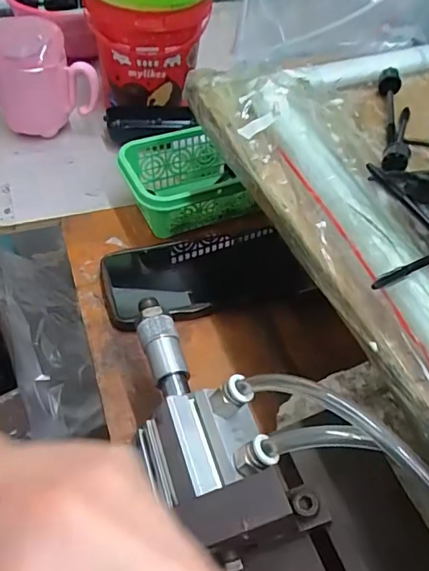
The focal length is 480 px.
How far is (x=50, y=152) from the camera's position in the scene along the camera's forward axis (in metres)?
0.518

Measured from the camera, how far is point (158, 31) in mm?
476

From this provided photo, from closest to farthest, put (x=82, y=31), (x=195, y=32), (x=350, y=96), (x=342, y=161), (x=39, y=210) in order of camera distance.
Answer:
1. (x=342, y=161)
2. (x=350, y=96)
3. (x=39, y=210)
4. (x=195, y=32)
5. (x=82, y=31)

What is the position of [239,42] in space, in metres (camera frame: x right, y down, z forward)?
(0.022, -0.226, 0.455)

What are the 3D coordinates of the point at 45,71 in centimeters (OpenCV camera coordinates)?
(-16.8, -21.3, 47.0)

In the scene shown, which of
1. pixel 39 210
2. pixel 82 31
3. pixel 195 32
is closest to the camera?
pixel 39 210

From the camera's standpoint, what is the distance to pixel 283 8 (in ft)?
1.939

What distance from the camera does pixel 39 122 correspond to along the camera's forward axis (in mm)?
518

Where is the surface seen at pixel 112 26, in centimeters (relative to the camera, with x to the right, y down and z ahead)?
(-10.6, -26.8, 49.6)

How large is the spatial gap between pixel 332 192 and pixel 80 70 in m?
0.363

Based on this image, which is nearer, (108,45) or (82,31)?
(108,45)

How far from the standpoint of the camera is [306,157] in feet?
0.946

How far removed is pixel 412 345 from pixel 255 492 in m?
0.091

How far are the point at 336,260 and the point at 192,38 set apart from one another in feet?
1.188

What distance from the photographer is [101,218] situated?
0.466 m

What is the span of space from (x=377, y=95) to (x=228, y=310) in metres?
0.194

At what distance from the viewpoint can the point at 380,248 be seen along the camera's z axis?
238 millimetres

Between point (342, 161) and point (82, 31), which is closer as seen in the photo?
point (342, 161)

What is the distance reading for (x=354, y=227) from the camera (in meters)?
0.249

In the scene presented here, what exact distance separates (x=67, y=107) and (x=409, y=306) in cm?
44.3

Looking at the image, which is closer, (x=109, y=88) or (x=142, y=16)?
(x=142, y=16)

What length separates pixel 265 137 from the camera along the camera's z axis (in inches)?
12.34

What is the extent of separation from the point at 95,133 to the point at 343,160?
339 millimetres
